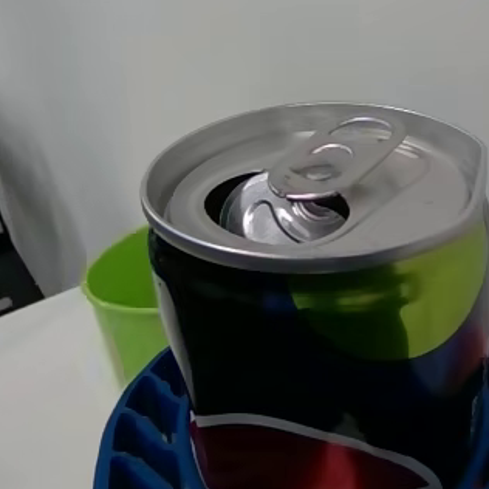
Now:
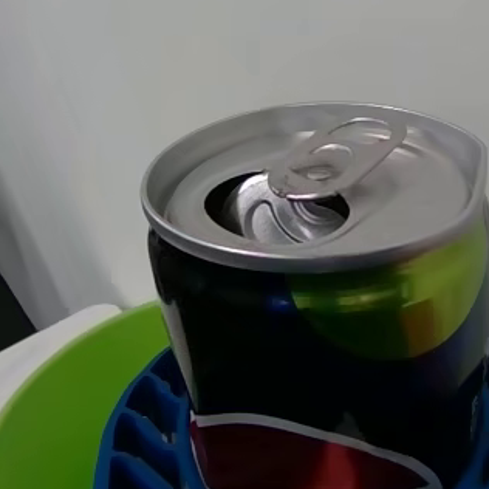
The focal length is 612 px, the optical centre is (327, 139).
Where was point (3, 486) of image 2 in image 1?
[96, 297]
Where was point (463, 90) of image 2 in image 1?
[389, 43]
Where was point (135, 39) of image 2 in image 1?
[193, 30]
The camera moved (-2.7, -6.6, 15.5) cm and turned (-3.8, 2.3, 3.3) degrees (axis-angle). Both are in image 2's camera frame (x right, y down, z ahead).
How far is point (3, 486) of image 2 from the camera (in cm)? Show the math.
Match in image 1: (96, 297)
Lens distortion: too large to triangulate
Depth ≈ 27.6 cm
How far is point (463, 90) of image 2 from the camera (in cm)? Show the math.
Match in image 1: (389, 43)
Lens distortion: small
Without the rotation = (389, 43) rotated by (3.8, -2.3, -3.3) degrees = (358, -1)
Parallax in x = 358 - 463 = -105 px
Pixels from centre = 358 - 327 = 31 px
Depth = (focal length · move right - pixels from centre · move ahead) / parallax = (612 · (-2.7) - 31 · 15.5) / (-105) = (-1652.4 - 480.5) / (-105) = -2132.9 / (-105) = 20.3 cm
